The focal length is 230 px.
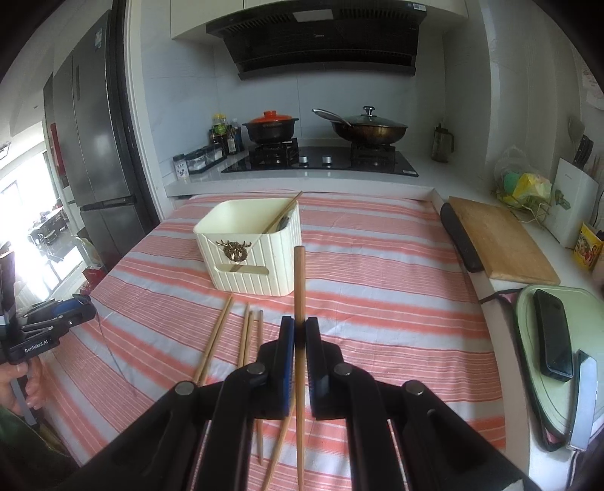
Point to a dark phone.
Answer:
(553, 334)

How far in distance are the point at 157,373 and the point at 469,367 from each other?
1.527 feet

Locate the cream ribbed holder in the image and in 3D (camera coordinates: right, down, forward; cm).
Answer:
(256, 260), at (-6.3, -0.1, 35.0)

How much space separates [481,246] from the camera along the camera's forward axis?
33.6 centimetres

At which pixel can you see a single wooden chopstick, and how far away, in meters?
[299, 286], 0.138 meters

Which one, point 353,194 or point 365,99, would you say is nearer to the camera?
point 353,194

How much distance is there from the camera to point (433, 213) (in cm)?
59.2

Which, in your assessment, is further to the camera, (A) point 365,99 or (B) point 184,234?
(A) point 365,99

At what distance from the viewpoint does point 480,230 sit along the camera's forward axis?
1.238ft

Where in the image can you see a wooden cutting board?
(498, 241)

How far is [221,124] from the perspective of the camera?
3.484ft

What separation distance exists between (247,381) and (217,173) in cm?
95.1

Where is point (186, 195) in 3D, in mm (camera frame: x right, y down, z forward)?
(-466, -276, 864)

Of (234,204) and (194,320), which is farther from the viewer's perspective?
(234,204)

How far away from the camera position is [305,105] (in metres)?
1.04

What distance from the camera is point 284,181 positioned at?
0.73 meters

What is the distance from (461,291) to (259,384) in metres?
0.43

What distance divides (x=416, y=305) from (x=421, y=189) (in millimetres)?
455

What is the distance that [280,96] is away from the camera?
1.03 m

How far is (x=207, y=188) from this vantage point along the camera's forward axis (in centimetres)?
81.1

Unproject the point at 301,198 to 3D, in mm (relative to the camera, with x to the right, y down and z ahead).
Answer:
(12, -194, 707)
